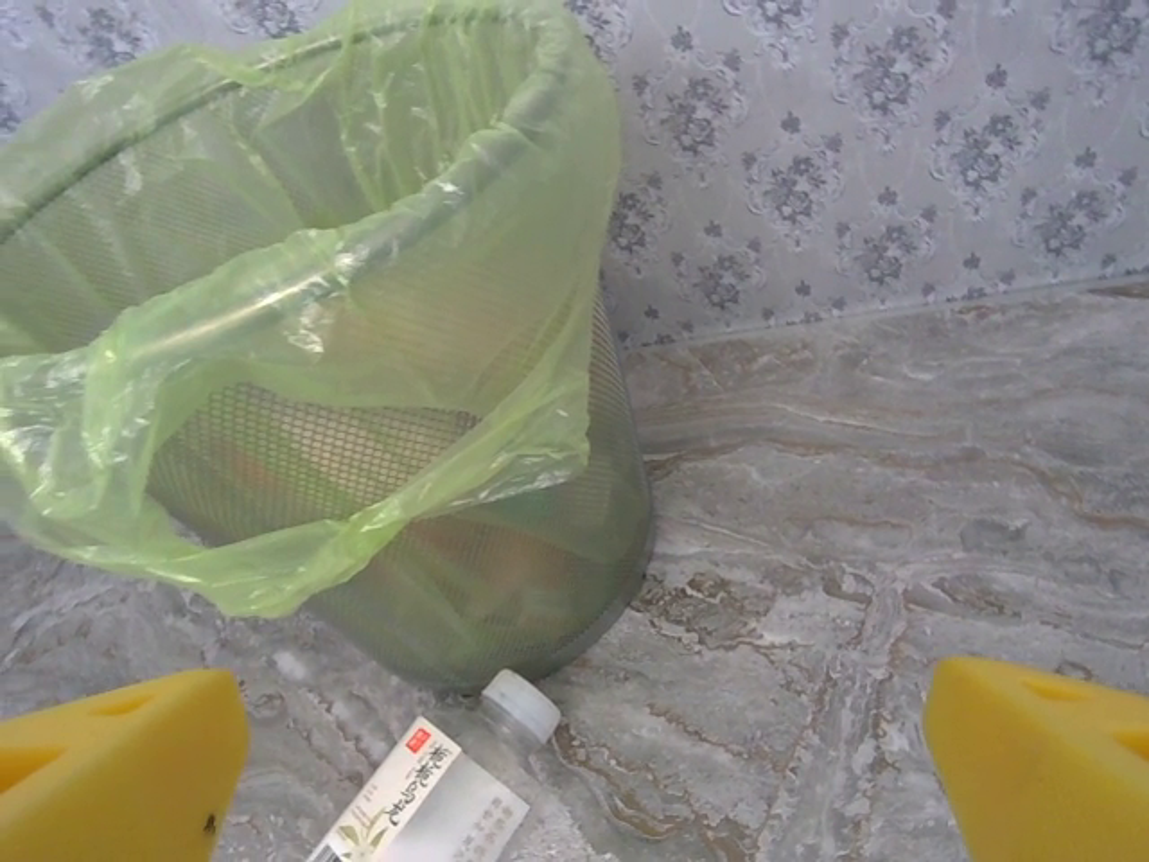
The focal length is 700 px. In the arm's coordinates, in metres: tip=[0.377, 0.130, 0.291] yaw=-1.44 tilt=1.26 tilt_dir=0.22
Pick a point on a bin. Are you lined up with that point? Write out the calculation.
Bin: at (539, 539)
Where the gripper would land if lowered vertically: below the image
Gap right in the image: about -0.068 m
Gap up in the image: about 0.158 m
Image right, in the arm's axes = (cos(yaw), sin(yaw)) = (cos(-1.44), sin(-1.44)) = (0.130, -0.991)
Image up, in the arm's axes = (-sin(yaw), cos(yaw)) = (0.991, 0.130)
Move = gap right * image right + gap up * image up = -0.068 * (0.130, -0.991) + 0.158 * (0.991, 0.130) = (0.148, 0.088) m
Goal = tip + move = (0.377, 0.130) + (0.148, 0.088) = (0.525, 0.218) m
Distance to move = sqrt(0.148^2 + 0.088^2) = 0.172 m
Lined up (within 0.02 m)? 0.172 >= 0.02, so no
